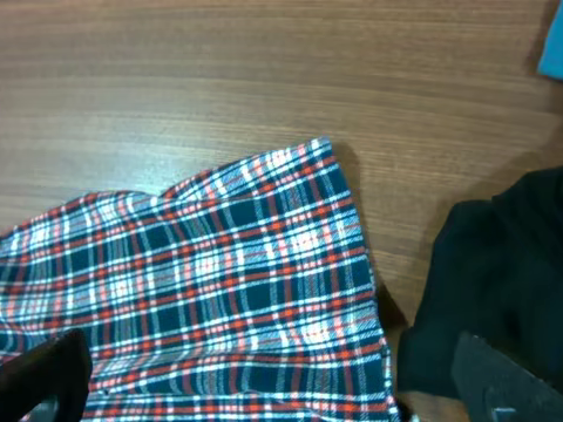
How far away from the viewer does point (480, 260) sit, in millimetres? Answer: 247 millimetres
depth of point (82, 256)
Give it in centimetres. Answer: 36.5 centimetres
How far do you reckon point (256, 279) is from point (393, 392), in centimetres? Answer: 13.0 centimetres
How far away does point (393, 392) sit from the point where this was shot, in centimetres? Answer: 26.6 centimetres
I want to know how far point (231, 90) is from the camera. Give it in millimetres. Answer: 355 millimetres
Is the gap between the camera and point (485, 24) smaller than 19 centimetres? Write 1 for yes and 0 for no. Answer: 0
